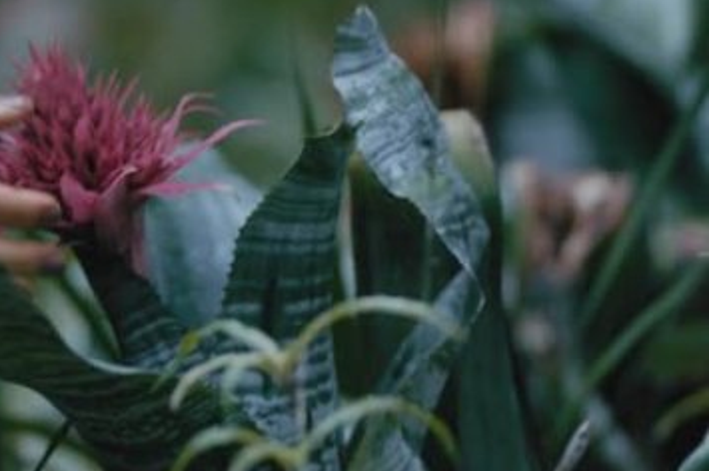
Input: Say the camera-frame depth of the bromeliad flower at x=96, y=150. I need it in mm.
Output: 2116mm
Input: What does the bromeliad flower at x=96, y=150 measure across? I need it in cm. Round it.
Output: 12cm
